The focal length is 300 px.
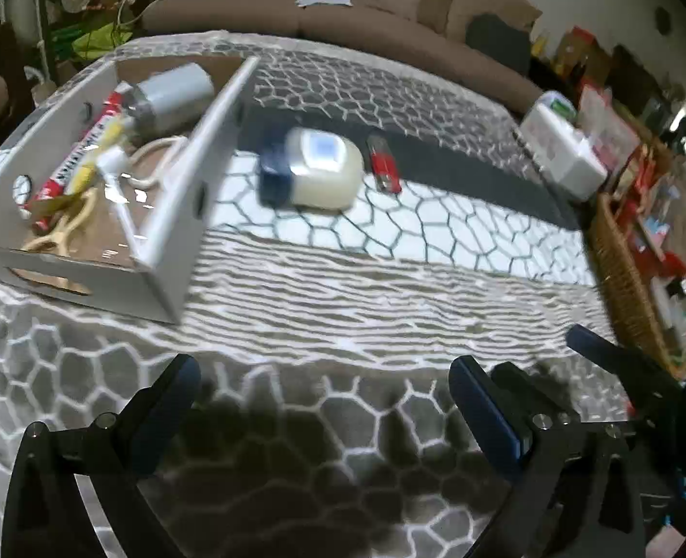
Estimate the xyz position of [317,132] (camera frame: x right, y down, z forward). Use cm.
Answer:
(-1.9, -11.6, 21.6)

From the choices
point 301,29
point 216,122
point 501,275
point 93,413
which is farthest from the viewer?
point 301,29

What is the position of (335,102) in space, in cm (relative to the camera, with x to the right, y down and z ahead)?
(-0.6, -22.0, 32.8)

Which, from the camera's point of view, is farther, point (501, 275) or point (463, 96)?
point (463, 96)

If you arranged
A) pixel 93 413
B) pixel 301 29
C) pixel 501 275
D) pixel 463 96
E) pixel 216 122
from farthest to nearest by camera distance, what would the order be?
pixel 301 29, pixel 463 96, pixel 501 275, pixel 216 122, pixel 93 413

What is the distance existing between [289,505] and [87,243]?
216 mm

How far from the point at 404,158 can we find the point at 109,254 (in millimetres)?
291

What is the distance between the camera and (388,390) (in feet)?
0.564

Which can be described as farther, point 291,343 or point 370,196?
point 370,196

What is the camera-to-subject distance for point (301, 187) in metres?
0.199

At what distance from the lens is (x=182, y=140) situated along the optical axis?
215 millimetres

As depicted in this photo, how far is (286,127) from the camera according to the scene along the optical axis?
0.276m

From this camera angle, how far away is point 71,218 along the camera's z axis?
0.154 meters

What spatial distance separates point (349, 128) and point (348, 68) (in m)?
0.207

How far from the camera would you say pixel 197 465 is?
121 mm

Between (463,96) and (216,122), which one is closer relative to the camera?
(216,122)

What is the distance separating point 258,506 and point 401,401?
10.4cm

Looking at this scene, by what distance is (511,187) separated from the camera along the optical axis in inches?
13.66

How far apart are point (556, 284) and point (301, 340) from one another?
0.286m

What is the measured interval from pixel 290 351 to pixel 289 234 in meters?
0.084

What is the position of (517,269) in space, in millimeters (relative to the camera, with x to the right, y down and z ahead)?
(175, -9, 263)

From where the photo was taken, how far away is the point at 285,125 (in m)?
0.276

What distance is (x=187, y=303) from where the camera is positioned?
0.163m
